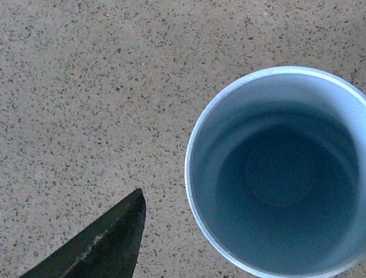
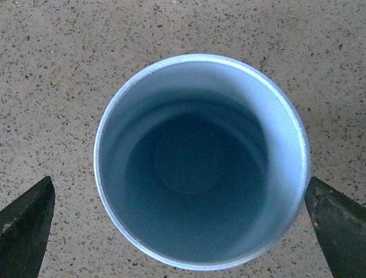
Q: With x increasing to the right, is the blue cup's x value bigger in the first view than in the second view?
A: yes
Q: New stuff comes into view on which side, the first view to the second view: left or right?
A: right
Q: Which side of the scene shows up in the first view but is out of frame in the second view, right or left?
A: left
